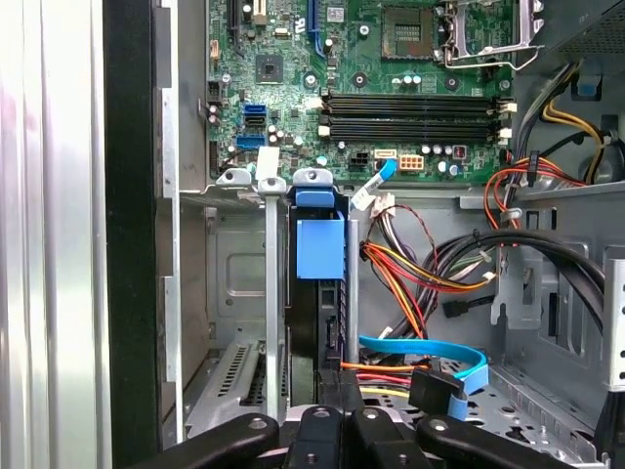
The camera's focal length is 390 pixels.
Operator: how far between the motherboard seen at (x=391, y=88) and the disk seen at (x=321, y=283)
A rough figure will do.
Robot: ~20 centimeters
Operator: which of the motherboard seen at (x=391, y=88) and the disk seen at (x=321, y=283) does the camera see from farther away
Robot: the motherboard
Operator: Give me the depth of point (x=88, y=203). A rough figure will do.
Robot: ~32 centimeters
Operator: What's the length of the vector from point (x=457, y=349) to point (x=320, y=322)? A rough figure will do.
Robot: ~7 centimeters
